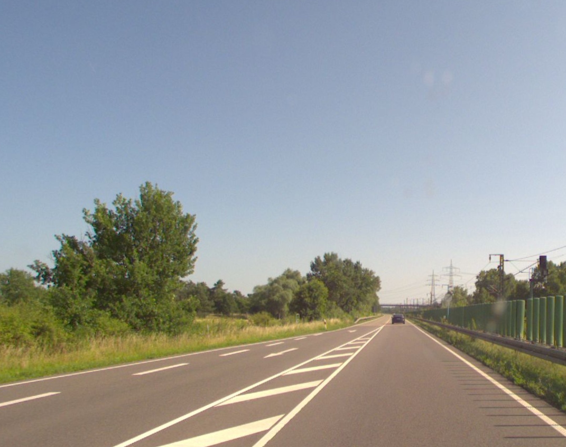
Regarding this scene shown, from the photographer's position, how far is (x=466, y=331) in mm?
24129

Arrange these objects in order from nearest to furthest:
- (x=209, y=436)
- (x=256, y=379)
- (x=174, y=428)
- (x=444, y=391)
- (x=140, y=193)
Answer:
(x=209, y=436) < (x=174, y=428) < (x=444, y=391) < (x=256, y=379) < (x=140, y=193)

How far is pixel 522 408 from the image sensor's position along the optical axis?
7.06 meters

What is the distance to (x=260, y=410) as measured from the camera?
26.3 feet

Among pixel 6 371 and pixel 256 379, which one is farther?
pixel 6 371

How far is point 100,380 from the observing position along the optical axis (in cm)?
1302

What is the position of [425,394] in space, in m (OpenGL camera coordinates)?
(2.60, -3.07, -8.75)

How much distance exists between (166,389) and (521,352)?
9589 millimetres

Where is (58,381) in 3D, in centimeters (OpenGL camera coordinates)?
(-524, -381, -1333)

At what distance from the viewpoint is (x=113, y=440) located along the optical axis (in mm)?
6501

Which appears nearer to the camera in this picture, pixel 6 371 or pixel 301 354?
pixel 6 371

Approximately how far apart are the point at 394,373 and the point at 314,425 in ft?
19.8

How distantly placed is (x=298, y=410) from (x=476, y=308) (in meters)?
17.2

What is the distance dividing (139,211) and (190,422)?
19084 mm

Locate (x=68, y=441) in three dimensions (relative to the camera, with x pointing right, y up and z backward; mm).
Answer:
(-2533, -2635, -6567)

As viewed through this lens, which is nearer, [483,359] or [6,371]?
[483,359]

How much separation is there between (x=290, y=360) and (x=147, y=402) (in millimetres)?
8021

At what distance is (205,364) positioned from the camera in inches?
639

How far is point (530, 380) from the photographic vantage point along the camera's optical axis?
9.08 meters

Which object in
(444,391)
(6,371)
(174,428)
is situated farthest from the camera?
(6,371)

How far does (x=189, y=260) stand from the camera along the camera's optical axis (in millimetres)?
30624

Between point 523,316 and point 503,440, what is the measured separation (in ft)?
34.8

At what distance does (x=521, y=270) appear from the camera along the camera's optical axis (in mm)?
55792
